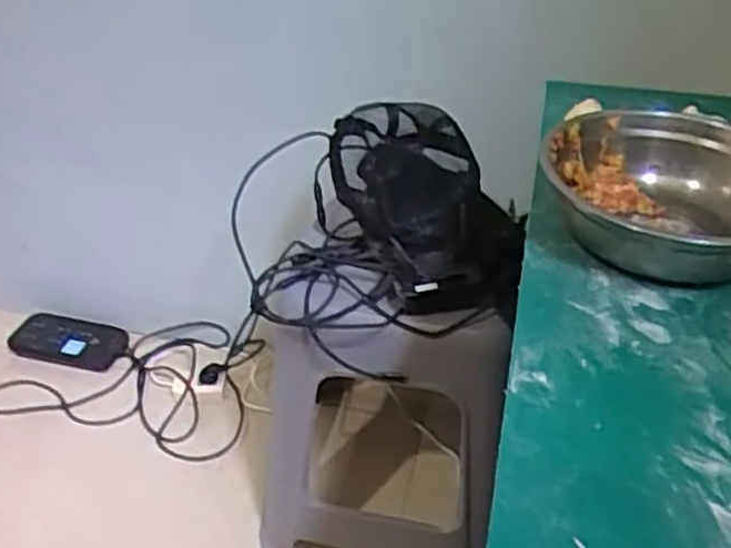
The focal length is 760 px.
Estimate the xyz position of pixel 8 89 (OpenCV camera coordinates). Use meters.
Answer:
(-0.631, -0.327, 1.378)

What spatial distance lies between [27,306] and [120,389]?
0.286m

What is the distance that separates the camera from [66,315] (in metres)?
1.502

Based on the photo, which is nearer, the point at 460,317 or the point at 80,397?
the point at 460,317

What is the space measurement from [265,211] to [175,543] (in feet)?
1.745

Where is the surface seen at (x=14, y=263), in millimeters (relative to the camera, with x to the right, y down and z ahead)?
(-659, -20, 1466)

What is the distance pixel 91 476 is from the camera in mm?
1251

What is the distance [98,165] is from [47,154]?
9.3 cm

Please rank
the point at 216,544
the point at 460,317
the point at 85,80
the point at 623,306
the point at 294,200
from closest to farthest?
the point at 623,306
the point at 460,317
the point at 294,200
the point at 216,544
the point at 85,80

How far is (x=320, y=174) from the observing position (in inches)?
37.93

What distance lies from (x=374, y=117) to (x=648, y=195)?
414 mm

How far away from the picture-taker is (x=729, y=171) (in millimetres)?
580

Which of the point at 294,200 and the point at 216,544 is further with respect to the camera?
the point at 216,544

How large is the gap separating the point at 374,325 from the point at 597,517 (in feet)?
1.595

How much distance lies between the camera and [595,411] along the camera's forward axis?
0.436 metres

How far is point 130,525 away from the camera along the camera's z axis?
1.196 m

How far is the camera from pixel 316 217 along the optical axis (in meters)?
1.009

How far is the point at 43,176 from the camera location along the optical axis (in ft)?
4.558

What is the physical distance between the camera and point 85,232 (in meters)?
1.420

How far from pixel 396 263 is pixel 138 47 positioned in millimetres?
634

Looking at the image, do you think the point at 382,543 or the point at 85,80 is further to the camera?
the point at 85,80

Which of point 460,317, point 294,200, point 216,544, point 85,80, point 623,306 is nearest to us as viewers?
point 623,306

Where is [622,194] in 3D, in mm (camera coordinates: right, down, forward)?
(209, -65, 603)
